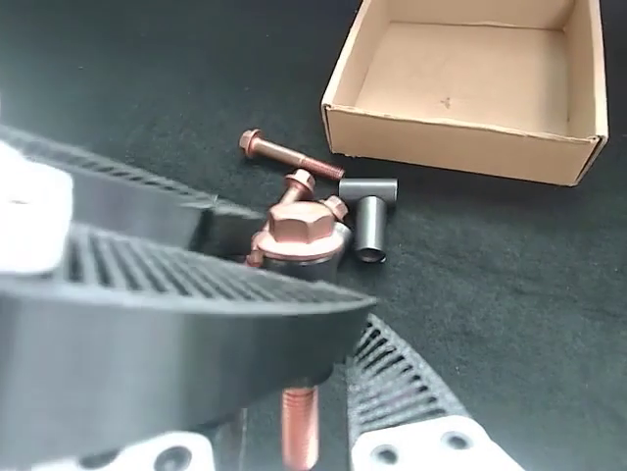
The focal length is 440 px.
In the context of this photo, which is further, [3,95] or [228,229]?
[3,95]

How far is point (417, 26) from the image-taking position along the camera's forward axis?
0.362 meters

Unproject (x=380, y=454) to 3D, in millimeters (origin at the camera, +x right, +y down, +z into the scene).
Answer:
(10, 38, 77)

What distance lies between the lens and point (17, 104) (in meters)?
0.387

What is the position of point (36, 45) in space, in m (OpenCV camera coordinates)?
(-0.284, -0.187, 0.435)

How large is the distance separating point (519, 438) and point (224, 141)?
262 mm

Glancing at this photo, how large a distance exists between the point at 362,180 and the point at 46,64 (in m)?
0.343

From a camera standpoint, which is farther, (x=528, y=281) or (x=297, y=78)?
(x=297, y=78)

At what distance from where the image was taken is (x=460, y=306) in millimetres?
238

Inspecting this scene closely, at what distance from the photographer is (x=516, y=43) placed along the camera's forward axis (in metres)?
0.336

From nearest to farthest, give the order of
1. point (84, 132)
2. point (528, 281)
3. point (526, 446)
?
point (526, 446)
point (528, 281)
point (84, 132)

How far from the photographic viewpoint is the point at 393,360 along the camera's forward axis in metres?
0.100

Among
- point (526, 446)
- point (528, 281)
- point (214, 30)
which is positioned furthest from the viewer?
point (214, 30)

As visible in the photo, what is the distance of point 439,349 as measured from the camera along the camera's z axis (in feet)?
0.747

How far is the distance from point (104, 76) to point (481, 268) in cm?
35.5

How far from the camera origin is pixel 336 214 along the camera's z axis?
262mm

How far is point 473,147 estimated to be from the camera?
0.262 meters

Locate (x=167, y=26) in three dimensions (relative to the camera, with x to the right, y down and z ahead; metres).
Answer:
(-0.150, -0.200, 0.423)

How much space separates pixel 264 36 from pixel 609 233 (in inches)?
12.26

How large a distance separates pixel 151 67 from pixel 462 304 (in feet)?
1.081

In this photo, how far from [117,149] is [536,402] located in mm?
323

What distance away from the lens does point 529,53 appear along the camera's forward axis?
328mm

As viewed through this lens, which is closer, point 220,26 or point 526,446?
point 526,446
